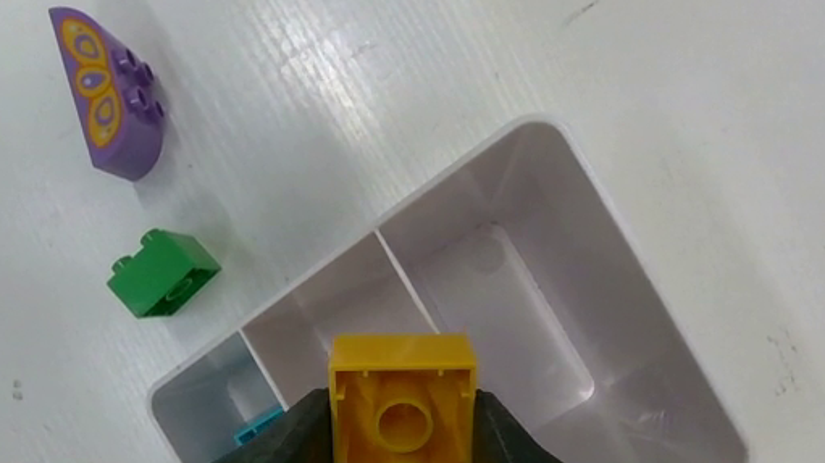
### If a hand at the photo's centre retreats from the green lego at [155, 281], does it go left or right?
right

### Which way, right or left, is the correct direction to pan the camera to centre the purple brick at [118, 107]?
left

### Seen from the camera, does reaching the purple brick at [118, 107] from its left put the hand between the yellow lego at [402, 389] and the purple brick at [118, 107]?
no

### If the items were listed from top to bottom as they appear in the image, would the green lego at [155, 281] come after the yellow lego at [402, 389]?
no

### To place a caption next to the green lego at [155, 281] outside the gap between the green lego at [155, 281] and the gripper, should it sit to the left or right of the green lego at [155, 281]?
left

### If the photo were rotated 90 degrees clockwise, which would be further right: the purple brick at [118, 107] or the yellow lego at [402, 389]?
the purple brick

